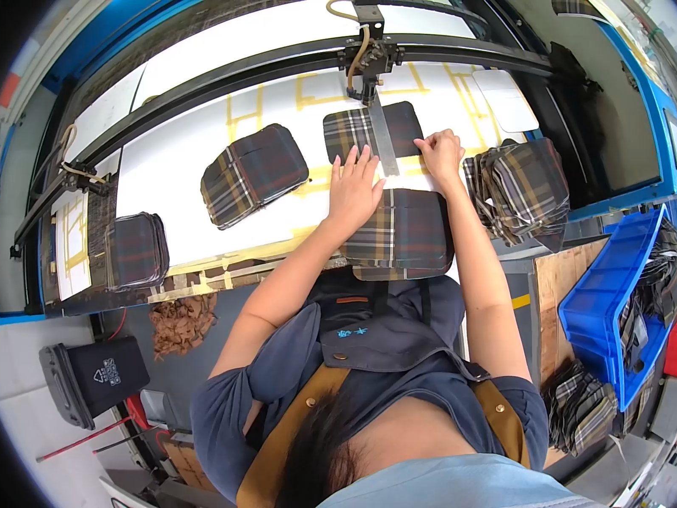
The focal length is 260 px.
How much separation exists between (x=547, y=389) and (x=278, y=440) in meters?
0.656

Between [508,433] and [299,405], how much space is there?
0.213m

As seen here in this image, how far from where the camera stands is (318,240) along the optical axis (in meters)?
0.423

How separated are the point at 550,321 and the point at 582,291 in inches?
5.10

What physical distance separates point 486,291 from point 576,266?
1.322ft

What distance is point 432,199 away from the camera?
46.3 cm

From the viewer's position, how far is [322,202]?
1.553 feet

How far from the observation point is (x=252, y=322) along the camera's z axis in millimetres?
375

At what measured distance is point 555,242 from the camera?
42.3 cm

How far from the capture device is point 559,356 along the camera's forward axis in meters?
0.454

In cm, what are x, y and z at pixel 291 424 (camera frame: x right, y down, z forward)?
(-4.3, 14.2, 18.1)

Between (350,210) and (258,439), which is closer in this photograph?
(258,439)

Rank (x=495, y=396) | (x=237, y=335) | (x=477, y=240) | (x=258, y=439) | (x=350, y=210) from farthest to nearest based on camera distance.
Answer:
(x=350, y=210)
(x=477, y=240)
(x=237, y=335)
(x=495, y=396)
(x=258, y=439)

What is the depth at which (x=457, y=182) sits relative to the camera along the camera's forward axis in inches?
15.76

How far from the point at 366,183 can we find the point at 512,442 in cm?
43.9

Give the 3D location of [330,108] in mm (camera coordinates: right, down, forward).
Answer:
(-23, -309, 492)

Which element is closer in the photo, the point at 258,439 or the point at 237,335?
the point at 258,439

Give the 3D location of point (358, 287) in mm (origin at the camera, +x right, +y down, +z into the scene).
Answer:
(45, 75, 588)

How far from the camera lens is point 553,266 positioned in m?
0.472

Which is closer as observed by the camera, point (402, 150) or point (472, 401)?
point (472, 401)

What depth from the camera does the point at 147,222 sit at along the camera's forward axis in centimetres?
42.8

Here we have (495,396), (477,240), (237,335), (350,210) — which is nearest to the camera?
(495,396)

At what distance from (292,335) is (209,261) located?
0.292 meters
